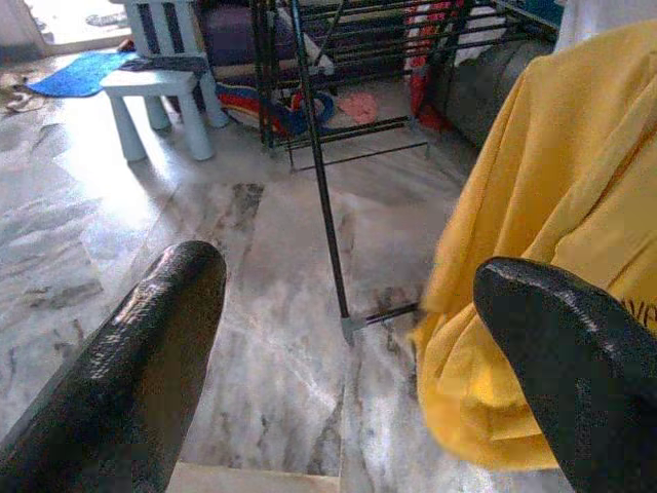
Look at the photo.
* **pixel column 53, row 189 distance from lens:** 1.3 metres
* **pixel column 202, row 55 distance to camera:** 1.4 metres
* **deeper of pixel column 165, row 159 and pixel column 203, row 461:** pixel column 165, row 159
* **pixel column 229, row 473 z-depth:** 0.8 metres
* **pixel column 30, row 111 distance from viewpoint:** 1.7 metres
